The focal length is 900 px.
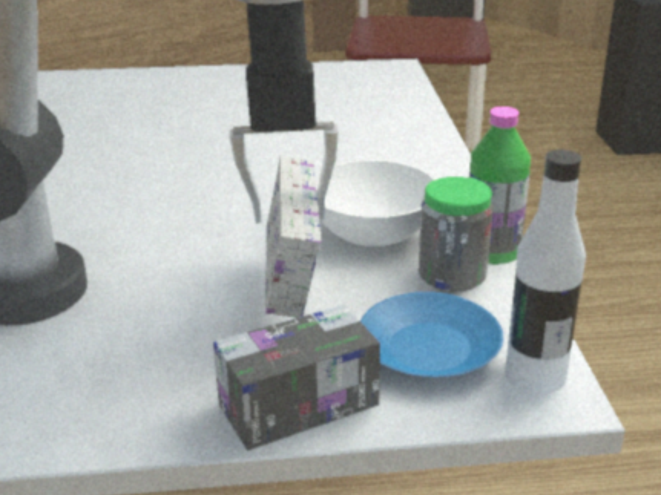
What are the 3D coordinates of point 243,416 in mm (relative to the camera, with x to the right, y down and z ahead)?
(-74, 143, 766)

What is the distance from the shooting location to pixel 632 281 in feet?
7.896

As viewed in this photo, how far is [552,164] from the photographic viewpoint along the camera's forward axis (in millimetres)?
747

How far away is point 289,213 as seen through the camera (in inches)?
34.74

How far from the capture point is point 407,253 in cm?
107.4

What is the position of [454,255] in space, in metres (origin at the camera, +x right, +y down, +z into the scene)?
(0.135, 0.009, 0.968)

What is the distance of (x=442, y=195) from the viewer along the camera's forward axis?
0.960 metres

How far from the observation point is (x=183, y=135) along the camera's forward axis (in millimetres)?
1395

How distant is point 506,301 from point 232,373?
355 millimetres

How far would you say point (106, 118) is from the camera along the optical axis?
1.458m

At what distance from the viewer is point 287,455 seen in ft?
2.550

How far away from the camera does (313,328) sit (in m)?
0.814

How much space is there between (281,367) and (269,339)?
42mm

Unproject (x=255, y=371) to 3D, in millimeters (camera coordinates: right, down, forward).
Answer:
(-63, 105, 761)
